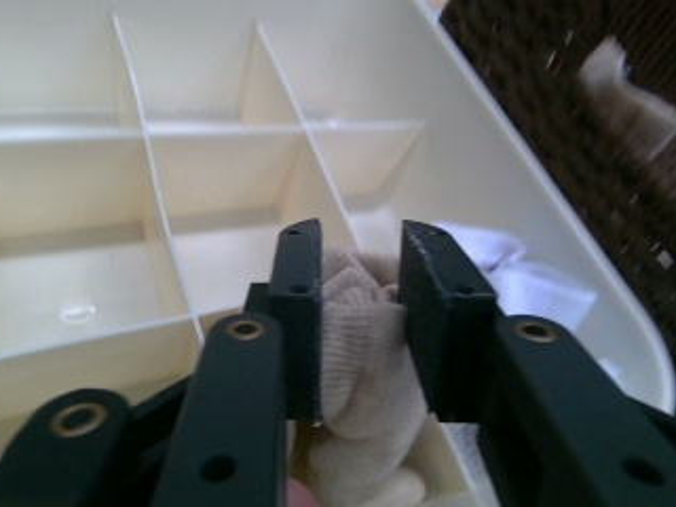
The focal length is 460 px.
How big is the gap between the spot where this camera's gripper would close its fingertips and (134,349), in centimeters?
6.2

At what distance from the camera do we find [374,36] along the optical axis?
8.08 inches

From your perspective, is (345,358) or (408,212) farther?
(408,212)

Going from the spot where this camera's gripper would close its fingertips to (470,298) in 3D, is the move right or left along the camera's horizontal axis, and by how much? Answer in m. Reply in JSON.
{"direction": "right", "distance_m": 0.017}

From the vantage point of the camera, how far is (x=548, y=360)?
6.5cm

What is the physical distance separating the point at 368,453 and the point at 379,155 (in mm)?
132

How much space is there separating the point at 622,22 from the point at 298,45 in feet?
0.44

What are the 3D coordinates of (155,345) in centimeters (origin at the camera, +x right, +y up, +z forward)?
(-4.9, -2.5, 12.1)

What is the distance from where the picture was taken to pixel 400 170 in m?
0.21

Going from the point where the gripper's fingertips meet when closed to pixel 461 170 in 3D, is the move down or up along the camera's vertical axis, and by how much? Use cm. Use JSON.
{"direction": "up", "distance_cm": 3.9}

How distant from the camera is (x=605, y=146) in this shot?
0.21 m

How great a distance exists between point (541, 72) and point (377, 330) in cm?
19.0

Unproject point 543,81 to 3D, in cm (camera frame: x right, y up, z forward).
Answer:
(9.9, 8.3, 22.5)

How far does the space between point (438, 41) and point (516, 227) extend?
0.265 feet

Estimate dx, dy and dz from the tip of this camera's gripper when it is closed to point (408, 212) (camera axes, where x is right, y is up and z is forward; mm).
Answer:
(28, 25, 99)

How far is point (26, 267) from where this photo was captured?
152mm

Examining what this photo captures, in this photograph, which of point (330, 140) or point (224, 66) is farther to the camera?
point (224, 66)

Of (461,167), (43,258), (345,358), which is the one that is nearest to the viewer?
(345,358)

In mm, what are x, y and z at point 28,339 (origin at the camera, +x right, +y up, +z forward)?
(-100, -28, 142)

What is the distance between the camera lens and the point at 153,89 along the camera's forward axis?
0.650 feet

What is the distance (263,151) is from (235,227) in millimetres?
38

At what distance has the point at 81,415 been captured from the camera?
5.6 centimetres

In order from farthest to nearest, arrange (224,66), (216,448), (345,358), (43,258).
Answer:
1. (224,66)
2. (43,258)
3. (345,358)
4. (216,448)

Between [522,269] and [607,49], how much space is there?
0.395ft

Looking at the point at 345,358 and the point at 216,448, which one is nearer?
the point at 216,448

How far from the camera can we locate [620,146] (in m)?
0.20

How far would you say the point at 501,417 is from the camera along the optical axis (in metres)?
0.07
